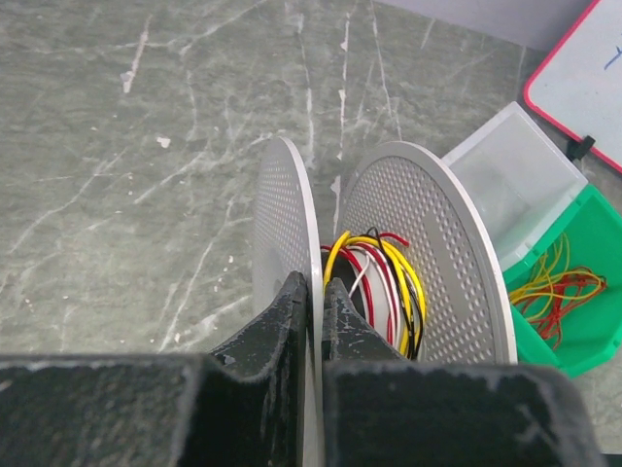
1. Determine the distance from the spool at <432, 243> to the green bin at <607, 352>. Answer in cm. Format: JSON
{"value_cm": 30.0}
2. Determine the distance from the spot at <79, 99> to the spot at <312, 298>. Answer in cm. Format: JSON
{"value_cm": 39.6}
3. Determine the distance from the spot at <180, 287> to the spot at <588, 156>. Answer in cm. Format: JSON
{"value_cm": 55.4}
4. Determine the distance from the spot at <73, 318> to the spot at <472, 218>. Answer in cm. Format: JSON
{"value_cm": 33.0}
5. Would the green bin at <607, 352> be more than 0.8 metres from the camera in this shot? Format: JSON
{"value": false}
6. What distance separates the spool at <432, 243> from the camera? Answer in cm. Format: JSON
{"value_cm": 19.1}
